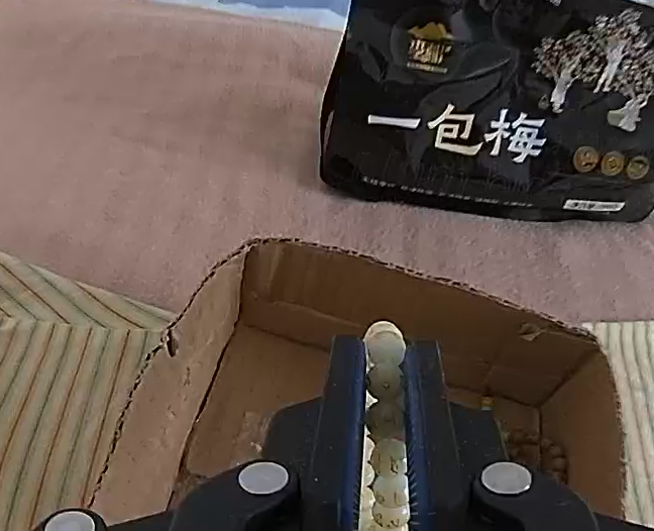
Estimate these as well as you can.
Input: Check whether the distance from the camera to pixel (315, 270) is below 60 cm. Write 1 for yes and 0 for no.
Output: 1
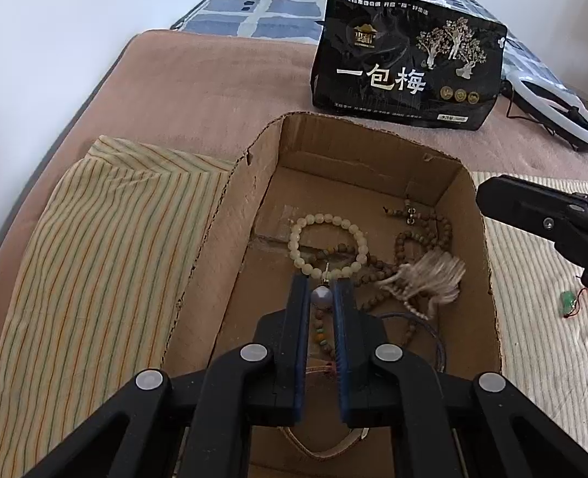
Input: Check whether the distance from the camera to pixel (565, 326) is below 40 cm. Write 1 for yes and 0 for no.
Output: 1
